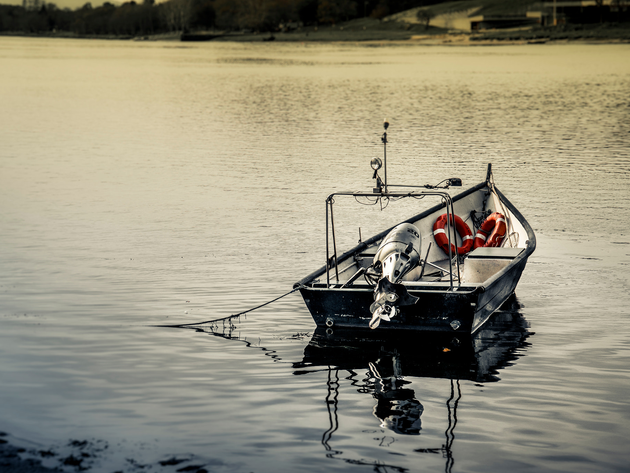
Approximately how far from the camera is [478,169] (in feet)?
93.5

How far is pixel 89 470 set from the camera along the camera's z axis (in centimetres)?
777

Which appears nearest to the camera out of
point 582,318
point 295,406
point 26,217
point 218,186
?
point 295,406

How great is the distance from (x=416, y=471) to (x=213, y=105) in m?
47.5

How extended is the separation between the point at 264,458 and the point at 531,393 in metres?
3.77

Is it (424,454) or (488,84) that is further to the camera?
(488,84)

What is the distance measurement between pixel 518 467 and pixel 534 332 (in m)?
4.49

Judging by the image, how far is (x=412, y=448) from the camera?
8.37 m

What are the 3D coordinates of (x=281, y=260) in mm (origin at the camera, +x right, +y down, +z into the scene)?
(-729, 523, 16339)

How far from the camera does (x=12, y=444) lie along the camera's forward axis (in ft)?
27.0

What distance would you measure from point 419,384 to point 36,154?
25.7 m

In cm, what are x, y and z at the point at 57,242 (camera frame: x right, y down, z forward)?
(-605, 14, 1772)

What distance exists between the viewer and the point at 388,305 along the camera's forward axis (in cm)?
1088

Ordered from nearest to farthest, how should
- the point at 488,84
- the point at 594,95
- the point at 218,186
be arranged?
1. the point at 218,186
2. the point at 594,95
3. the point at 488,84

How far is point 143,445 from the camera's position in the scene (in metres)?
8.34

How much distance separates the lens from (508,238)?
52.4 feet

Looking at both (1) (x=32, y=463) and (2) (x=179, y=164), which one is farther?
(2) (x=179, y=164)

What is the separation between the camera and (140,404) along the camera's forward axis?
9444mm

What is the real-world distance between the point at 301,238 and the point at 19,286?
664 centimetres

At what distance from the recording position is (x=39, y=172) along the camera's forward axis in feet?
90.2

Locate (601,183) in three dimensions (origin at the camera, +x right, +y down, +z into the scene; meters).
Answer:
(9.49, -1.75, 25.17)

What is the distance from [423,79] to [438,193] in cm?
6730

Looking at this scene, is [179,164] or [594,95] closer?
[179,164]
